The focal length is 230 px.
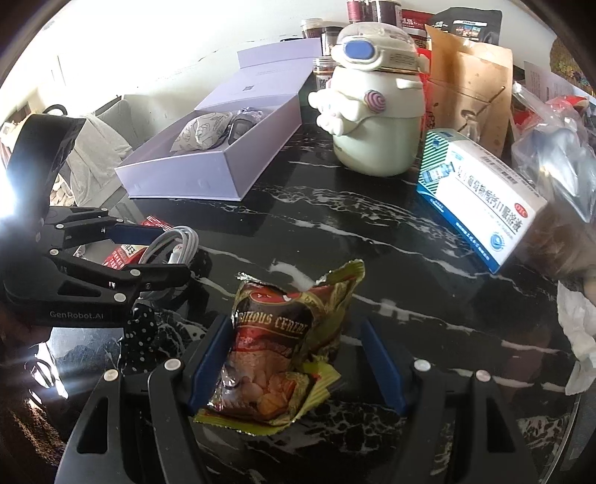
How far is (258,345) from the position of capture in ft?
0.318

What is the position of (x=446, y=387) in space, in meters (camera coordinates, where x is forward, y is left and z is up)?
(0.060, -0.055, -0.047)

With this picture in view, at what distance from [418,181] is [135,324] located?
0.911 ft

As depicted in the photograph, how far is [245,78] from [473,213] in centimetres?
50.4

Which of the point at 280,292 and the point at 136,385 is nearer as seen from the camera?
the point at 136,385

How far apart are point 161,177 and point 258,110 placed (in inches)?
8.83

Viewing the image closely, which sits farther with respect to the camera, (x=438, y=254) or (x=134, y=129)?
(x=134, y=129)

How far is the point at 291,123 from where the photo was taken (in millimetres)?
313

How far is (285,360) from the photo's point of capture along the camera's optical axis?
9.8 centimetres

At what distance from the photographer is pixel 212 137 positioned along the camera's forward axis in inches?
12.38

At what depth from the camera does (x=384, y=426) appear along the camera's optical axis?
96 millimetres

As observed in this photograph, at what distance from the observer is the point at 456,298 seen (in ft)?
0.447

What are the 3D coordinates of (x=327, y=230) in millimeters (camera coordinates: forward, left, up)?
(190, -26, 22)

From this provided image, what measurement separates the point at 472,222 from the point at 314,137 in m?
0.255

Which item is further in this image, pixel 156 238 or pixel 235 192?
pixel 235 192

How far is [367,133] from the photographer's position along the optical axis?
18.1 cm

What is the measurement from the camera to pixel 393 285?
0.497 feet

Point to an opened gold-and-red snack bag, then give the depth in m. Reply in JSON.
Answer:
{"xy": [276, 335], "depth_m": 0.099}

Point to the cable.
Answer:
[179, 242]
